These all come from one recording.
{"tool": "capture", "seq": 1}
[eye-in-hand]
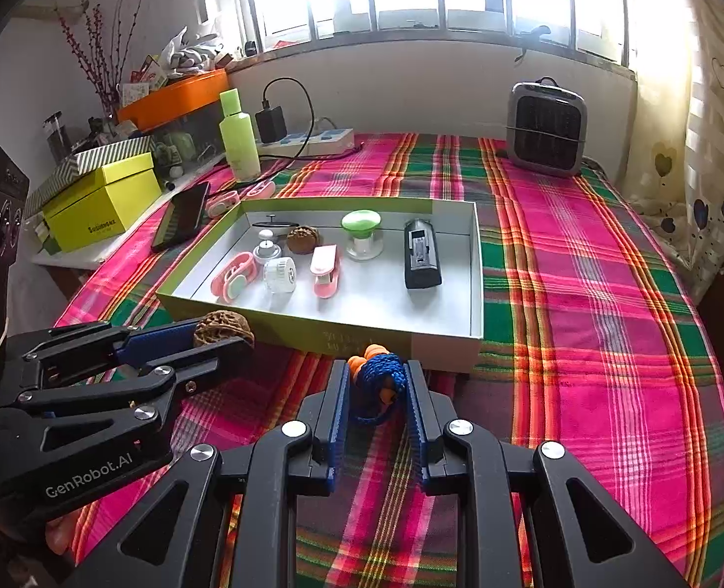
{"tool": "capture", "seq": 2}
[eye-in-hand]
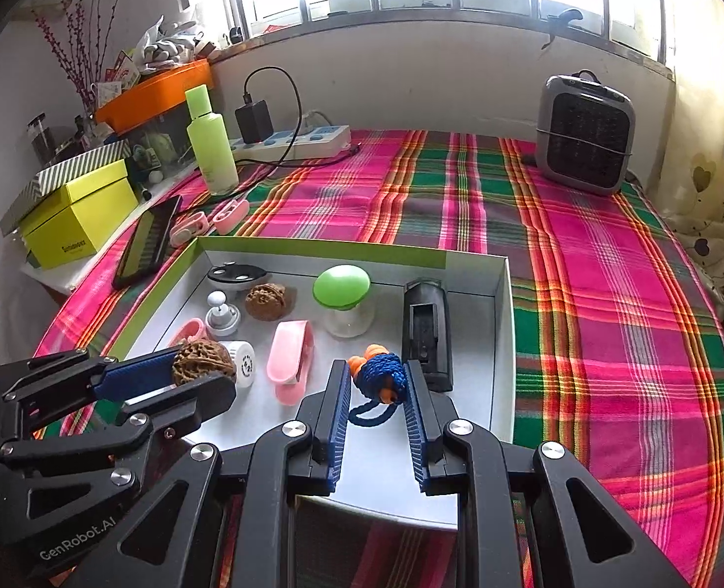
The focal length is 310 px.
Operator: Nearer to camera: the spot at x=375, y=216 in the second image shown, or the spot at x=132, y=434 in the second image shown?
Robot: The spot at x=132, y=434 in the second image shown.
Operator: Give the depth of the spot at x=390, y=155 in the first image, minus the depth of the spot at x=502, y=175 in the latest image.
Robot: 13.1cm.
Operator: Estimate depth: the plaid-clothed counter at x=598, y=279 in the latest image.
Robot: 18.5cm.
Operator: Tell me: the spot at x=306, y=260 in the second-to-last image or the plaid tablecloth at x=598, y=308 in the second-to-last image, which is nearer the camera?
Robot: The plaid tablecloth at x=598, y=308 in the second-to-last image.
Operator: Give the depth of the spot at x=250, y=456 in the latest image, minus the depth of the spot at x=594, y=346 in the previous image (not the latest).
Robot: -9.1cm.
